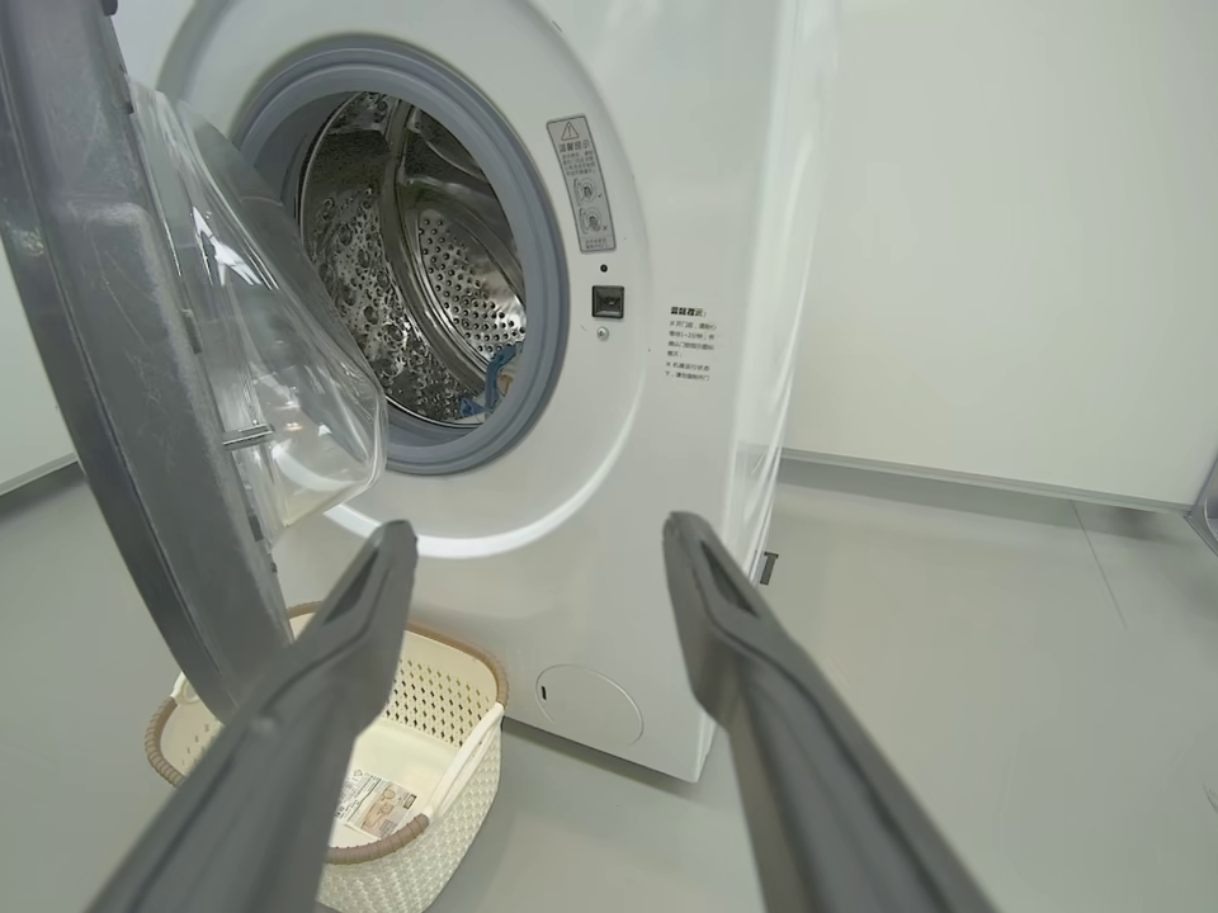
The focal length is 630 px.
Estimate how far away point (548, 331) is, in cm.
45.1
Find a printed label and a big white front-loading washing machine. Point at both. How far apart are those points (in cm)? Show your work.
Printed label: at (570, 131), depth: about 38.5 cm
Big white front-loading washing machine: at (586, 249), depth: about 41.5 cm
Difference in the image plane: about 6.5 cm
Depth difference = 41.5 - 38.5 = 3.0 cm
Straight-line distance = sqrt(difference in the image plane^2 + depth difference^2) = sqrt(6.5^2 + 3.0^2) = 7.2 cm
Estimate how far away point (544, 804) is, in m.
0.602
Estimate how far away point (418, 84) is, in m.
0.410
